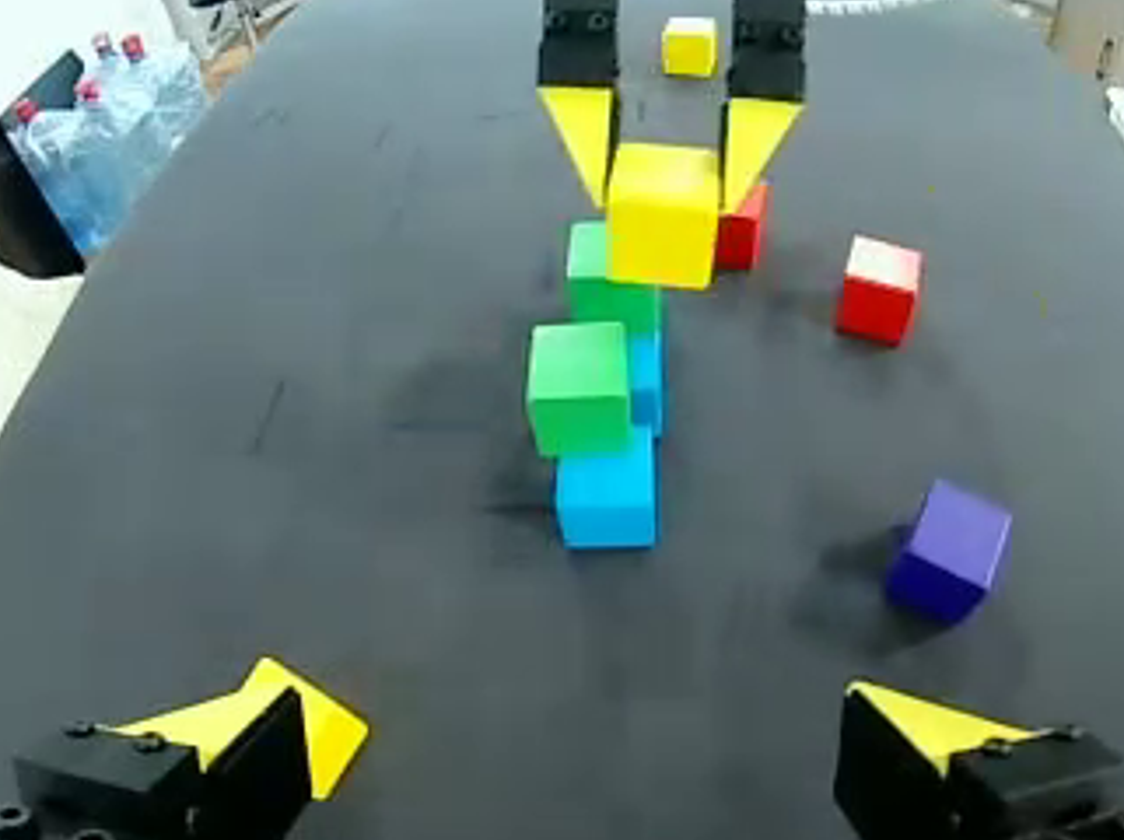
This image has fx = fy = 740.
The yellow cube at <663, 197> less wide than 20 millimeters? No.
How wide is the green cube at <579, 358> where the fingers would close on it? 30 millimeters.
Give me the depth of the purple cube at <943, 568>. 199 millimeters.
